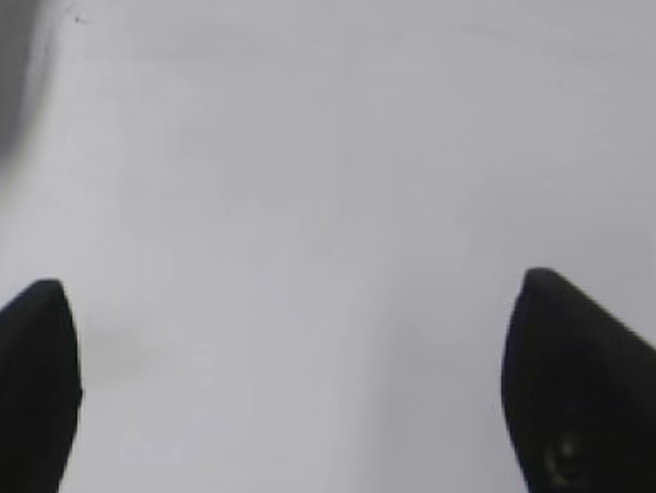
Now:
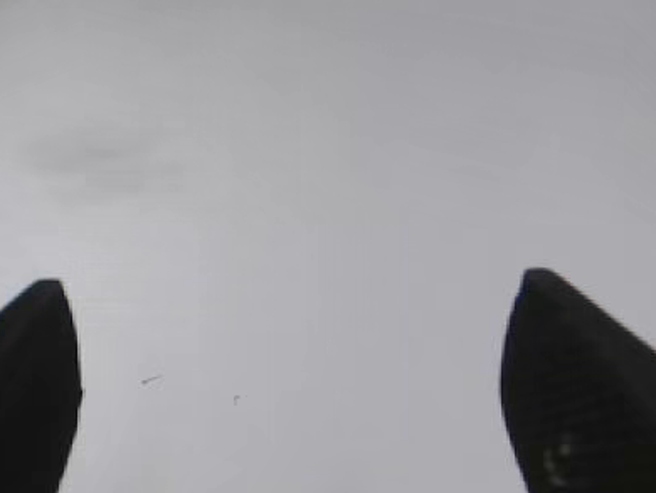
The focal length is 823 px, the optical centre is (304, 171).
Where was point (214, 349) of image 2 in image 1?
[206, 476]
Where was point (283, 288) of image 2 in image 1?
[263, 421]
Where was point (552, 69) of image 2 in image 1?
[517, 194]
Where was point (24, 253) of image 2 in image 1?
hidden
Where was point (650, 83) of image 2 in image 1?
[606, 209]
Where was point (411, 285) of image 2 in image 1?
[369, 418]
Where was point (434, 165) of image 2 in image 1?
[398, 300]
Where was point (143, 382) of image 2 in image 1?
out of view
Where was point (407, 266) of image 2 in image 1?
[367, 400]
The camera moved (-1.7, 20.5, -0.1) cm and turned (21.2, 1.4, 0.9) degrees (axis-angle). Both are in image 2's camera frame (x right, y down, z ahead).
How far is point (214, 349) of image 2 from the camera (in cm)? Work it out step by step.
In image 1: (206, 476)
Lens distortion: small
With the camera's turn undone = (206, 476) rotated by (-21.2, -1.4, -0.9) degrees = (167, 905)
Parallax in y = 905 - 349 = 556 px
Pixels from centre = 905 - 171 = 734 px
Depth = (focal length * move down - pixels from centre * move ahead) / parallax = (823 * 20.5 - 734 * (-0.1)) / 556 = (16871.5 - (-73.4)) / 556 = 16944.9 / 556 = 30.5 cm
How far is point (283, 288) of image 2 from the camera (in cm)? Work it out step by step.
In image 1: (263, 421)
Lens distortion: small
With the camera's turn undone = (263, 421) rotated by (-21.2, -1.4, -0.9) degrees = (239, 818)
Parallax in y = 818 - 288 = 530 px
Pixels from centre = 818 - 171 = 647 px
Depth = (focal length * move down - pixels from centre * move ahead) / parallax = (823 * 20.5 - 647 * (-0.1)) / 530 = (16871.5 - (-64.7)) / 530 = 16936.2 / 530 = 32.0 cm
